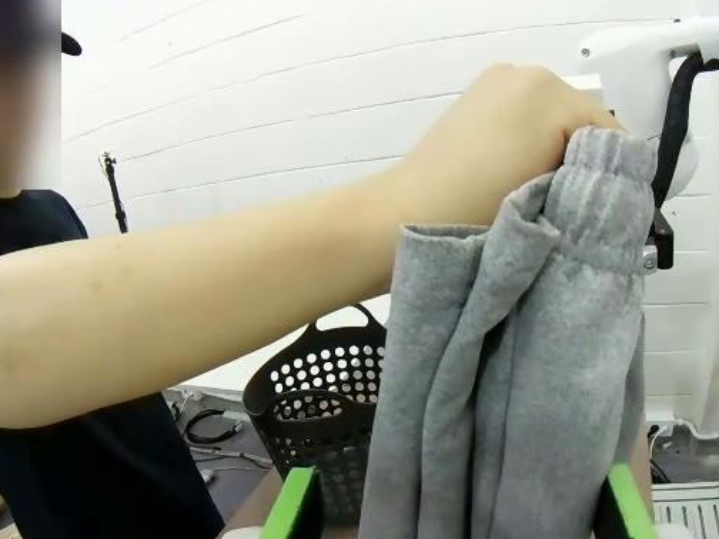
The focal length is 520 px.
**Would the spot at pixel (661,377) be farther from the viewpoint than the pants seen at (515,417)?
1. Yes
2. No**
1. Yes

